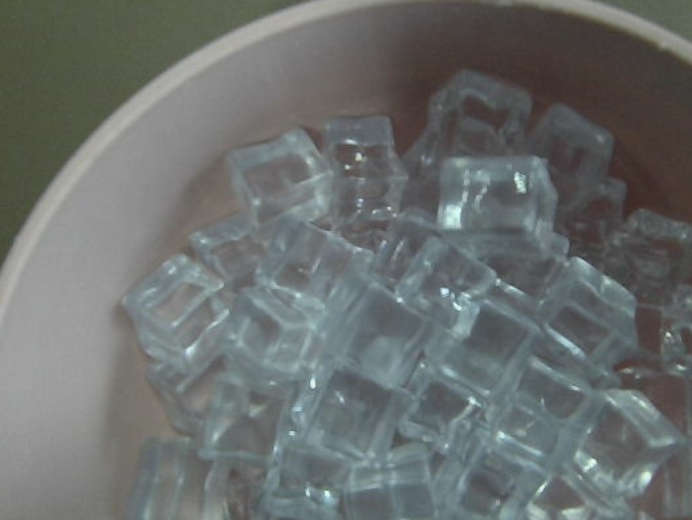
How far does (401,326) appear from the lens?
16.3cm

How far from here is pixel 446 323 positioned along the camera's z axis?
0.164m

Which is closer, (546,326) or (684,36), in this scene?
(546,326)

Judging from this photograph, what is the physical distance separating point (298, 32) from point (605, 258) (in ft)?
0.351

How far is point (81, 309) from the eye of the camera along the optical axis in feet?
0.505

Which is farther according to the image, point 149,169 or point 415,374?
point 415,374

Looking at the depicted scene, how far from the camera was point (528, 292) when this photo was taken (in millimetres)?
167

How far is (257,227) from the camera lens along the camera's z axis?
0.172 meters

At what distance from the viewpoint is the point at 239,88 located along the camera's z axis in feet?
0.437

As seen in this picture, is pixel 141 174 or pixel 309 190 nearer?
pixel 141 174

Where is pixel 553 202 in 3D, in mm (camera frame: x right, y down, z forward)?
(54, -15, 158)

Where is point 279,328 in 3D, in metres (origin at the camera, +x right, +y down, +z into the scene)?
(-0.019, 0.019, 0.172)

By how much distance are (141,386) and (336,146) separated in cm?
9.1

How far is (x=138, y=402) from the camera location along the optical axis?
18.4 cm

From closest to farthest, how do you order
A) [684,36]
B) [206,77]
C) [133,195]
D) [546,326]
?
[206,77], [133,195], [546,326], [684,36]

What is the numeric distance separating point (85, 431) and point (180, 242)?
0.184 ft

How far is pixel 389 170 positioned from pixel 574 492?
0.103 metres

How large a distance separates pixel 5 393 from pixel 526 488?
131 mm

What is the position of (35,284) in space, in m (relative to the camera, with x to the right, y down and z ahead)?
(-0.065, 0.005, 0.131)

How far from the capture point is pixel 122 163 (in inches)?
5.12

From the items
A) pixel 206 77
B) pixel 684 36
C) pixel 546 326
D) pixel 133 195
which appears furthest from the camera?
pixel 684 36

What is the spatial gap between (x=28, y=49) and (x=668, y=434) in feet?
0.777

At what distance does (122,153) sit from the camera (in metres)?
0.127
